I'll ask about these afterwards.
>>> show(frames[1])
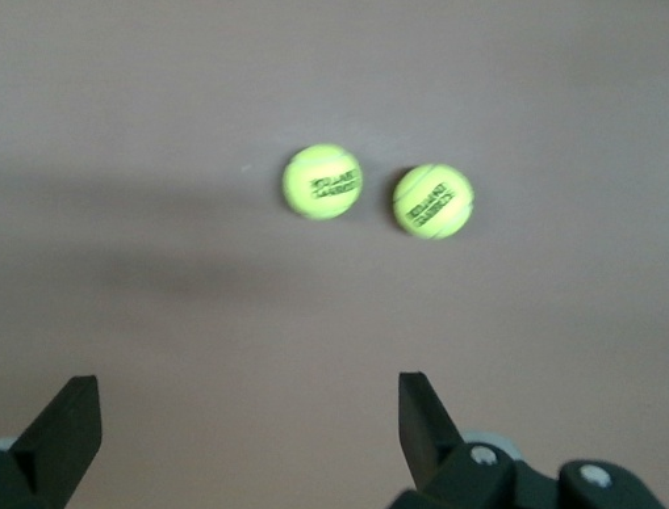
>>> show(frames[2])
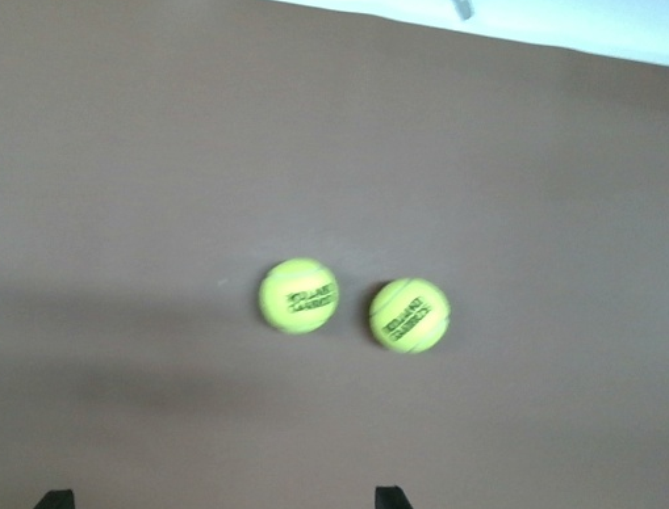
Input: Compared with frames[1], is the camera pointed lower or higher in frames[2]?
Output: higher
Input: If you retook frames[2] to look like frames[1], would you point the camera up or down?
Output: down
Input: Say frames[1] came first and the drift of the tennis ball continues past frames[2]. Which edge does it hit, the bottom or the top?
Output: the bottom
